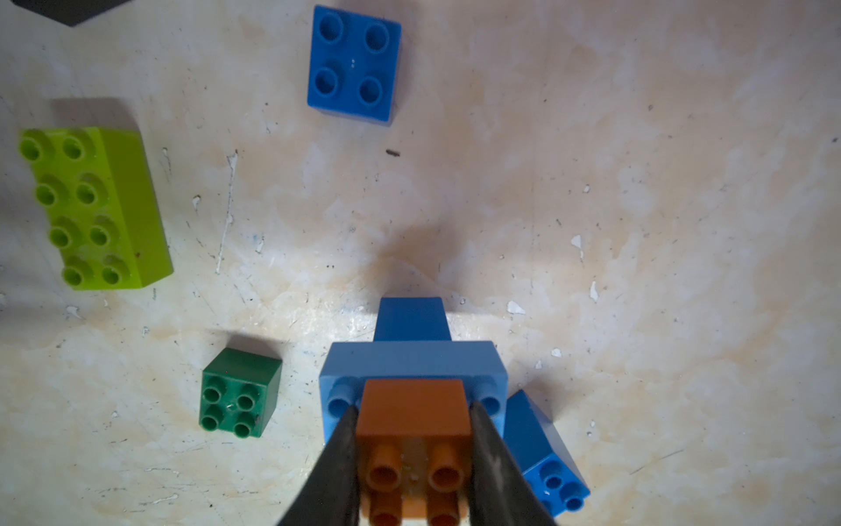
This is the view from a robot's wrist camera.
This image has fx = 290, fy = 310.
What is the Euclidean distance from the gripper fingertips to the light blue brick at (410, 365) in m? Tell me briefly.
Around 0.016 metres to the light blue brick at (410, 365).
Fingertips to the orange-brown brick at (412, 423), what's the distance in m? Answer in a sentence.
That's about 0.017 metres.
